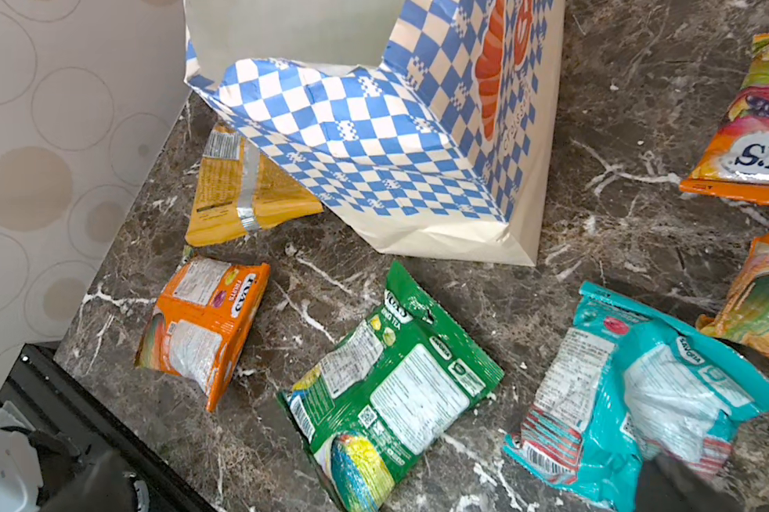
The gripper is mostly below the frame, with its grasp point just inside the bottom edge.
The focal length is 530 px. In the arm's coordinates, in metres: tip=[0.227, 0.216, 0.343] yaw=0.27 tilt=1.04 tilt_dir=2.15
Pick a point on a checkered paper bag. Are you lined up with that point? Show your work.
Checkered paper bag: pixel (395, 96)
Where the gripper would land if lowered vertically: (607, 495)
Gap right in the image ~ -0.038 m
Gap up in the image ~ 0.151 m
Image right, in the arm's axes = (cos(yaw), sin(yaw)) = (cos(0.27), sin(0.27)) = (0.964, 0.267)
Image up, in the arm's axes = (-sin(yaw), cos(yaw)) = (-0.267, 0.964)
Move = gap right * image right + gap up * image up = -0.038 * (0.964, 0.267) + 0.151 * (-0.267, 0.964) = (-0.077, 0.135) m
Target = tip + move = (0.227, 0.216) + (-0.077, 0.135) = (0.150, 0.351) m
Distance to move = sqrt((-0.077)**2 + 0.135**2) = 0.155 m
Lined up (within 0.02 m)? 0.155 >= 0.02, so no
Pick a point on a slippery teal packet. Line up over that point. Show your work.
Slippery teal packet: pixel (645, 386)
Where the gripper would land if lowered vertically: (607, 495)
Gap right in the image ~ 0.035 m
Gap up in the image ~ 0.058 m
Image right, in the arm's axes = (cos(yaw), sin(yaw)) = (cos(0.27), sin(0.27)) = (0.964, 0.267)
Image up, in the arm's axes = (-sin(yaw), cos(yaw)) = (-0.267, 0.964)
Move = gap right * image right + gap up * image up = 0.035 * (0.964, 0.267) + 0.058 * (-0.267, 0.964) = (0.018, 0.065) m
Target = tip + move = (0.227, 0.216) + (0.018, 0.065) = (0.245, 0.281) m
Distance to move = sqrt(0.018**2 + 0.065**2) = 0.067 m
Lined up already (within 0.02 m)? 0.067 >= 0.02, so no
